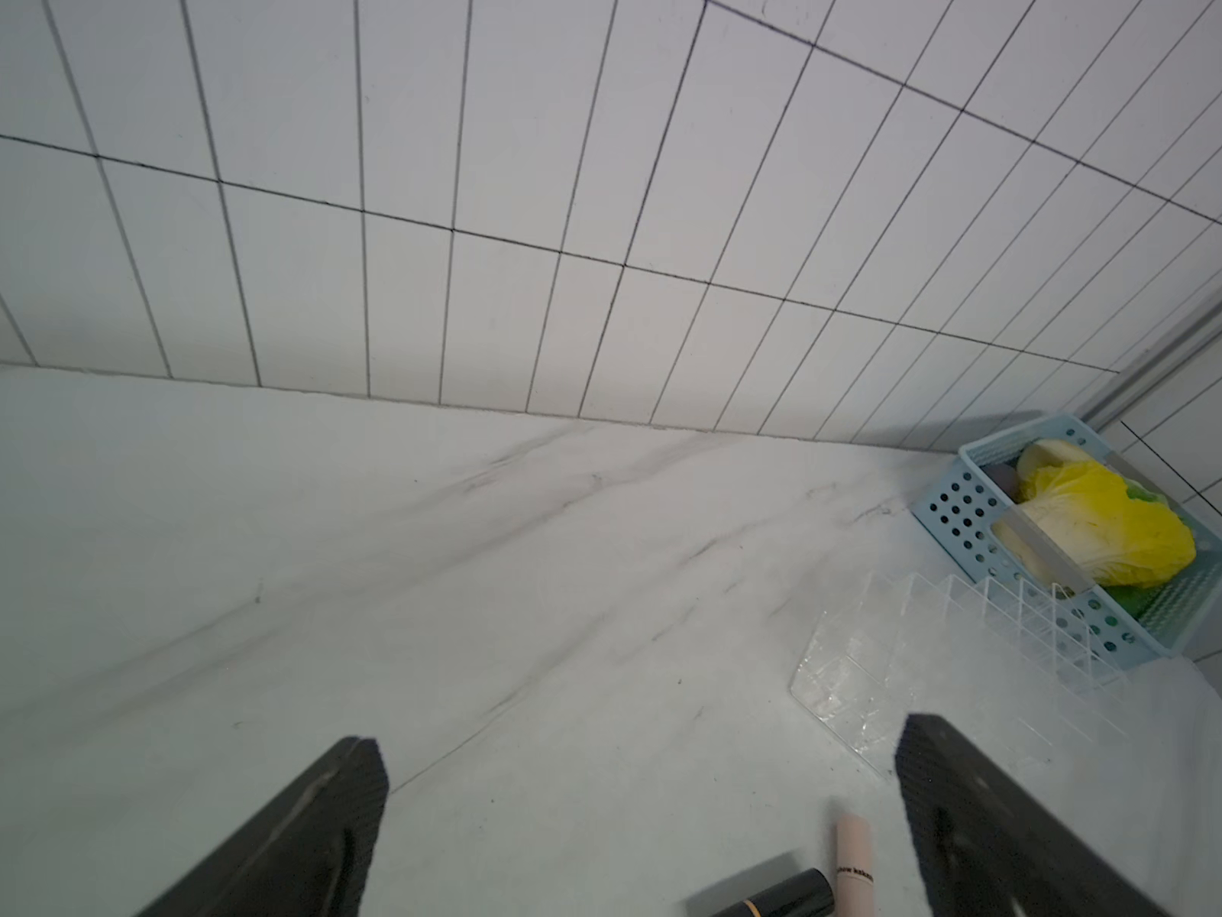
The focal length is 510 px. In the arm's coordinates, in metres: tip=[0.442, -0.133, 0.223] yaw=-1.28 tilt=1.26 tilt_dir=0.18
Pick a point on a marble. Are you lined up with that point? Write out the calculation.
Marble: at (175, 581)
Spot straight below the gripper: (464, 899)
Error right in the image: about -0.182 m
Error up in the image: about 0.124 m
Image right, in the arm's axes = (cos(yaw), sin(yaw)) = (cos(-1.28), sin(-1.28)) = (0.287, -0.958)
Image up, in the arm's axes = (-sin(yaw), cos(yaw)) = (0.958, 0.287)
Move = error right * image right + error up * image up = -0.182 * (0.287, -0.958) + 0.124 * (0.958, 0.287) = (0.067, 0.210) m
New position = tip + move = (0.442, -0.133) + (0.067, 0.210) = (0.509, 0.077) m
Distance to move = sqrt(0.067^2 + 0.210^2) = 0.220 m
Lined up (within 0.02 m)? 0.220 >= 0.02, so no
